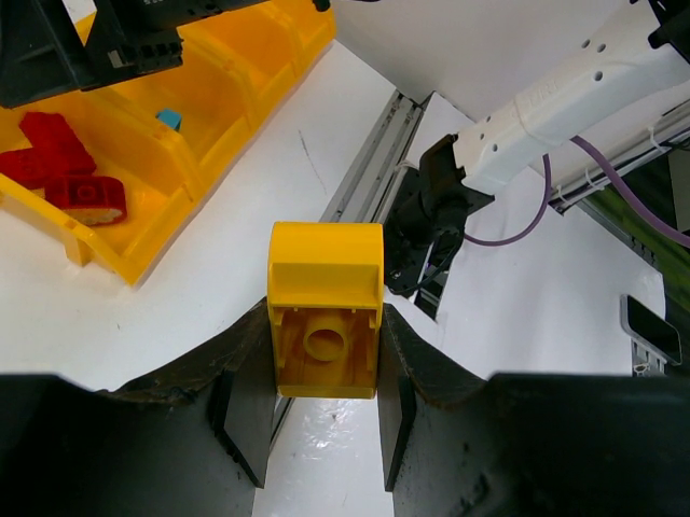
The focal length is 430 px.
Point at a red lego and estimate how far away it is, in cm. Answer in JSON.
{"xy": [49, 131], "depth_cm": 38.0}
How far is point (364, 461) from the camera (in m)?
0.43
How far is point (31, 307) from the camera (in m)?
0.35
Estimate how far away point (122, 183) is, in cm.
38.4
